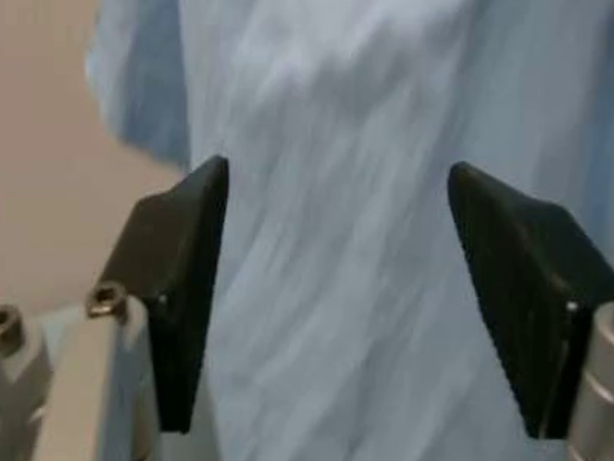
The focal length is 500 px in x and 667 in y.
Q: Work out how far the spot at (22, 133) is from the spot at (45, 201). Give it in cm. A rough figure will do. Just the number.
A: 6
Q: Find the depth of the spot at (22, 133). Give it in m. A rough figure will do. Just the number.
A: 0.51
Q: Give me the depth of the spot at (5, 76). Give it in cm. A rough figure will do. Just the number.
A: 50
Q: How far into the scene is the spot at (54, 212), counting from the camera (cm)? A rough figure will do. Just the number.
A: 54
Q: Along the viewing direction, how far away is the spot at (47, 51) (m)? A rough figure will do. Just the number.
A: 0.51
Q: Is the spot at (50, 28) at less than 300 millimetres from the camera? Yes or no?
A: No.
